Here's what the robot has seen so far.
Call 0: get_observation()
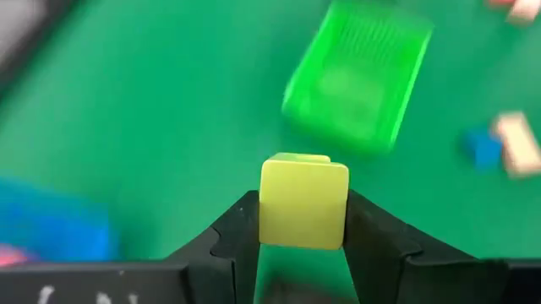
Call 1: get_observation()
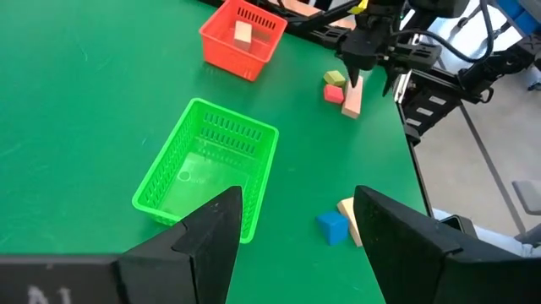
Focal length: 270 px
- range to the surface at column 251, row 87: 44.8 cm
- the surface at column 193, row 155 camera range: 33.8 cm
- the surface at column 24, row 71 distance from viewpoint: 33.1 cm
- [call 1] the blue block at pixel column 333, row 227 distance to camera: 32.8 cm
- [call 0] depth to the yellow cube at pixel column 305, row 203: 9.2 cm
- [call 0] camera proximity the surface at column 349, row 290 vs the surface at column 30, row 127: the surface at column 349, row 290
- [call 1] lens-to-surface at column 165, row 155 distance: 27.3 cm
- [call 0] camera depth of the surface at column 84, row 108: 31.3 cm
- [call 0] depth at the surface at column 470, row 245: 27.1 cm
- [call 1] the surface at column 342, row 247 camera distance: 33.4 cm
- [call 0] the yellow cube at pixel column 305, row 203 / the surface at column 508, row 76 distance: 40.0 cm
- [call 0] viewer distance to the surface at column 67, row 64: 33.1 cm
